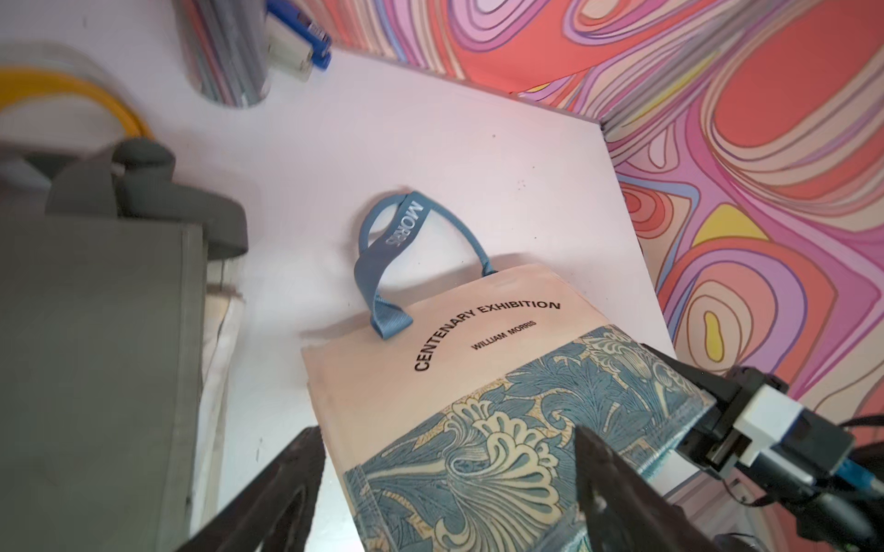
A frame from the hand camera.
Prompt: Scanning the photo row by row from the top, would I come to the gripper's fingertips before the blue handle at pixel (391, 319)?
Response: No

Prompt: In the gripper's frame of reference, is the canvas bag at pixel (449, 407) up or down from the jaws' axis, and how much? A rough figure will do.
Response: 4 inches down

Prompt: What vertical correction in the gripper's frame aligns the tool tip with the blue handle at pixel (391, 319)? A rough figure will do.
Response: 4 inches down

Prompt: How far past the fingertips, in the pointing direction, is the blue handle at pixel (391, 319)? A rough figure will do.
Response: 8 inches

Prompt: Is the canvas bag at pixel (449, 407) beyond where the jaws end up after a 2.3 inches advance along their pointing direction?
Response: Yes

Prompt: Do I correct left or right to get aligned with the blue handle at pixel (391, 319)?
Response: Left

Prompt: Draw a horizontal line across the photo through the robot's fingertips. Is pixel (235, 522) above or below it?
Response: Below

